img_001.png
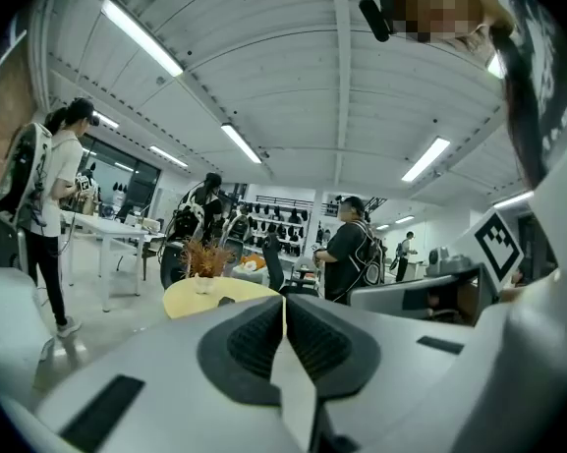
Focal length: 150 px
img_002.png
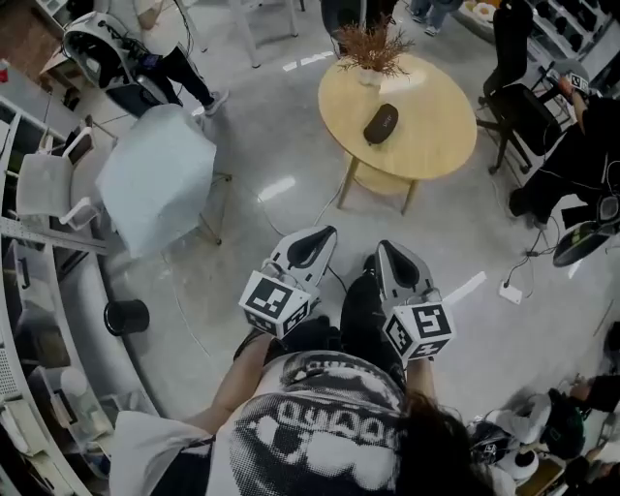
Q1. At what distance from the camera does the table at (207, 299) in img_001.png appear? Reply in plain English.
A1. I'd say 57 cm.

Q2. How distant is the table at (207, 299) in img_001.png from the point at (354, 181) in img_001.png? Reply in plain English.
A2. 413 cm

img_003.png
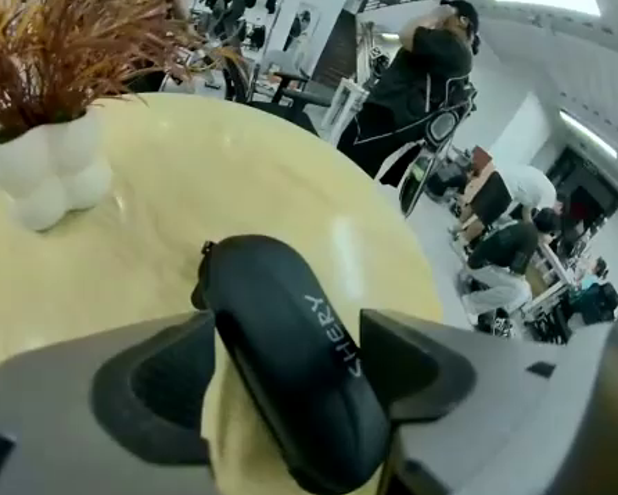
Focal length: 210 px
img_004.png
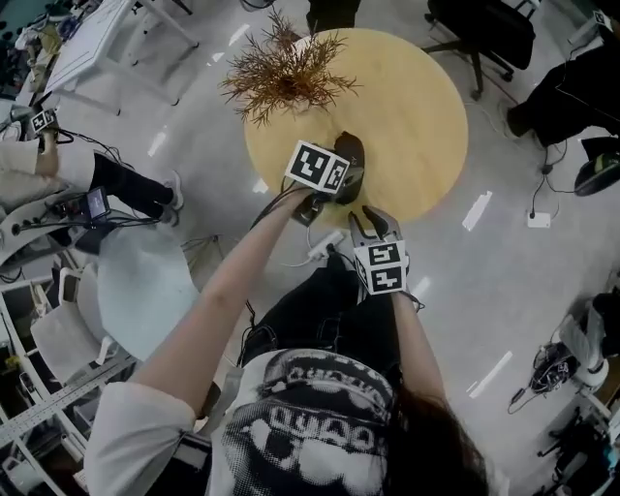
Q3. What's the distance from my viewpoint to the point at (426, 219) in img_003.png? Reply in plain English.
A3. Around 217 cm.

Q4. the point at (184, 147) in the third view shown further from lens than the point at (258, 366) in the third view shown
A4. Yes

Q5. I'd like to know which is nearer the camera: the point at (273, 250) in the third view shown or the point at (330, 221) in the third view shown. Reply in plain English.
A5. The nearer one is the point at (273, 250) in the third view shown.

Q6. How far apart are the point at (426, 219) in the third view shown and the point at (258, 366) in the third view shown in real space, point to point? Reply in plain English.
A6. Estimated: 248 cm.

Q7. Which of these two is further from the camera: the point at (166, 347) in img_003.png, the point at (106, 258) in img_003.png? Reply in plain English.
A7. The point at (106, 258) in img_003.png is further away.

